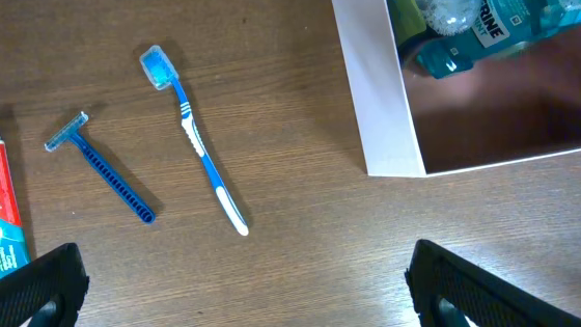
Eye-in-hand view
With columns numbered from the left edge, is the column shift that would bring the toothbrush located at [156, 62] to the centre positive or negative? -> positive
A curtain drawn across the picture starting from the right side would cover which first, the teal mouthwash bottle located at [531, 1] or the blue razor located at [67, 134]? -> the teal mouthwash bottle
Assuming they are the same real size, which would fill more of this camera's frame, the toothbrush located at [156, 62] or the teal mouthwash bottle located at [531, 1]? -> the teal mouthwash bottle
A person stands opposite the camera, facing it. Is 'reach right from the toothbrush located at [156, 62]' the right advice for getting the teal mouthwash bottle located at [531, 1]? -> no
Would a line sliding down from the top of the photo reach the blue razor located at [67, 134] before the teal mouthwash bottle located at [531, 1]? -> no
